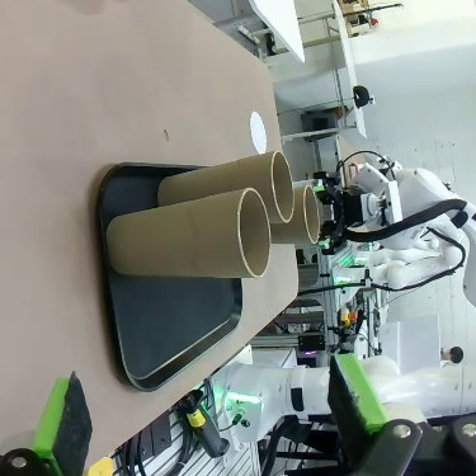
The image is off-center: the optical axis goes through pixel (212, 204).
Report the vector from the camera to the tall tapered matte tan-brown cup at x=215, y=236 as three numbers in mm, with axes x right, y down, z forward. (1, 30, 409)
